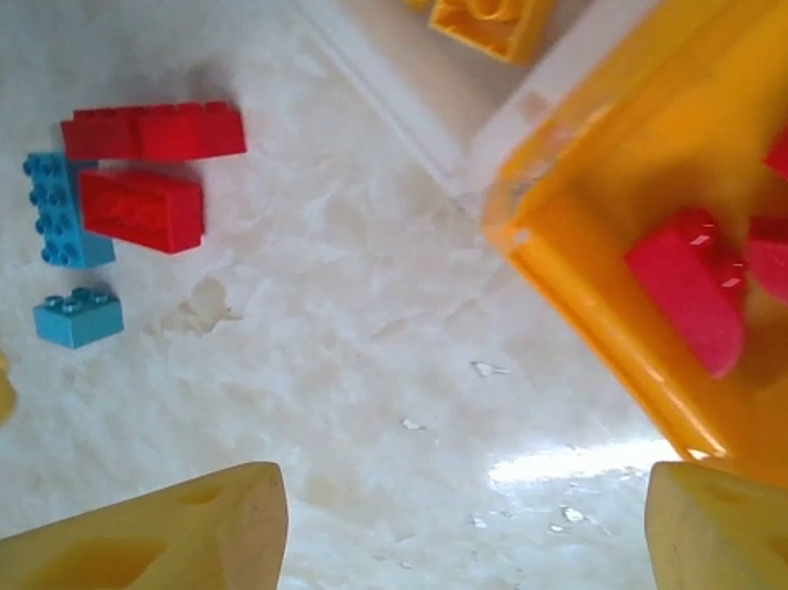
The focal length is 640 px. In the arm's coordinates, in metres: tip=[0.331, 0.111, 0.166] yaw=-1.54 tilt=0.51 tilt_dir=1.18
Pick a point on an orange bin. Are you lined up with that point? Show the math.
Orange bin: at (593, 294)
Spot straight below the gripper: (642, 278)
Gap right in the image: about -0.013 m
Gap up in the image: about -0.005 m
Image right, in the arm's axes = (cos(yaw), sin(yaw)) = (cos(-1.54), sin(-1.54)) = (0.031, -1.000)
Image up, in the arm's axes = (-sin(yaw), cos(yaw)) = (1.000, 0.031)
Move = gap right * image right + gap up * image up = -0.013 * (0.031, -1.000) + (-0.005) * (1.000, 0.031) = (-0.005, 0.013) m
Goal = tip + move = (0.331, 0.111) + (-0.005, 0.013) = (0.326, 0.124) m
Length of the move = sqrt((-0.005)^2 + 0.013^2) = 0.014 m
Lined up (within 0.02 m)? 0.014 < 0.02, so yes
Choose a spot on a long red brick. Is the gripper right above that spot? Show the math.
Long red brick: at (152, 131)
Spot straight below the gripper: (642, 278)
Gap right in the image: about -0.214 m
Gap up in the image: about 0.040 m
Image right, in the arm's axes = (cos(yaw), sin(yaw)) = (cos(-1.54), sin(-1.54)) = (0.031, -1.000)
Image up, in the arm's axes = (-sin(yaw), cos(yaw)) = (1.000, 0.031)
Move = gap right * image right + gap up * image up = -0.214 * (0.031, -1.000) + 0.040 * (1.000, 0.031) = (0.033, 0.215) m
Goal = tip + move = (0.331, 0.111) + (0.033, 0.215) = (0.364, 0.326) m
Length of the move = sqrt(0.033^2 + 0.215^2) = 0.218 m
Lined up (within 0.02 m)? 0.218 >= 0.02, so no
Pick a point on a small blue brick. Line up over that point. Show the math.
Small blue brick: at (77, 318)
Spot straight below the gripper: (642, 278)
Gap right in the image: about -0.300 m
Gap up in the image: about -0.064 m
Image right, in the arm's axes = (cos(yaw), sin(yaw)) = (cos(-1.54), sin(-1.54)) = (0.031, -1.000)
Image up, in the arm's axes = (-sin(yaw), cos(yaw)) = (1.000, 0.031)
Move = gap right * image right + gap up * image up = -0.300 * (0.031, -1.000) + (-0.064) * (1.000, 0.031) = (-0.073, 0.298) m
Goal = tip + move = (0.331, 0.111) + (-0.073, 0.298) = (0.258, 0.409) m
Length of the move = sqrt((-0.073)^2 + 0.298^2) = 0.307 m
Lined up to begin with (within 0.02 m)? 0.307 >= 0.02, so no
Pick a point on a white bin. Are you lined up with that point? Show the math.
White bin: at (413, 49)
Spot straight below the gripper: (642, 278)
Gap right in the image: about -0.083 m
Gap up in the image: about 0.071 m
Image right, in the arm's axes = (cos(yaw), sin(yaw)) = (cos(-1.54), sin(-1.54)) = (0.031, -1.000)
Image up, in the arm's axes = (-sin(yaw), cos(yaw)) = (1.000, 0.031)
Move = gap right * image right + gap up * image up = -0.083 * (0.031, -1.000) + 0.071 * (1.000, 0.031) = (0.068, 0.085) m
Goal = tip + move = (0.331, 0.111) + (0.068, 0.085) = (0.399, 0.196) m
Length of the move = sqrt(0.068^2 + 0.085^2) = 0.109 m
Lined up (within 0.02 m)? 0.109 >= 0.02, so no
